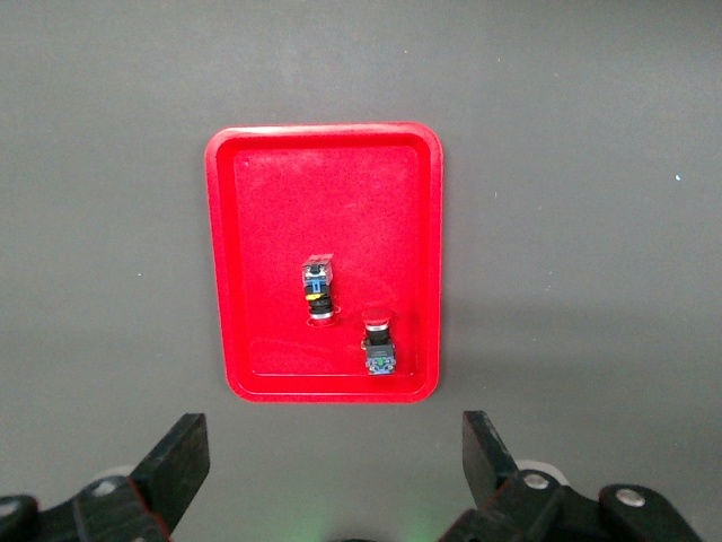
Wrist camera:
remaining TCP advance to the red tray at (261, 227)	374 millimetres.
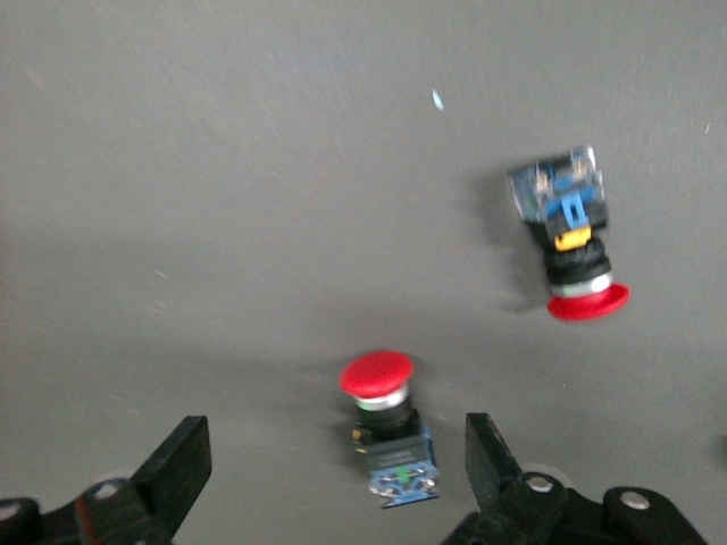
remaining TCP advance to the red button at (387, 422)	67 millimetres.
